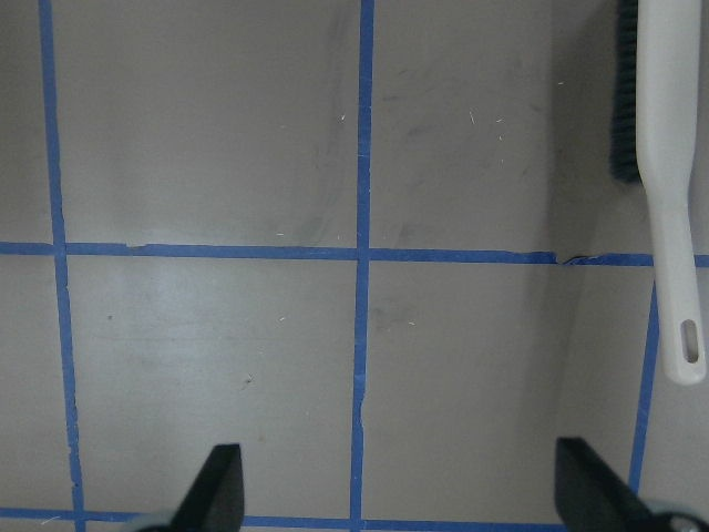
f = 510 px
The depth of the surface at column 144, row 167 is 401 mm.
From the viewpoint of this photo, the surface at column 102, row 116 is 395 mm away.
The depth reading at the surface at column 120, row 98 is 392 mm.
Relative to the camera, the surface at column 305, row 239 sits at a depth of 410 mm.
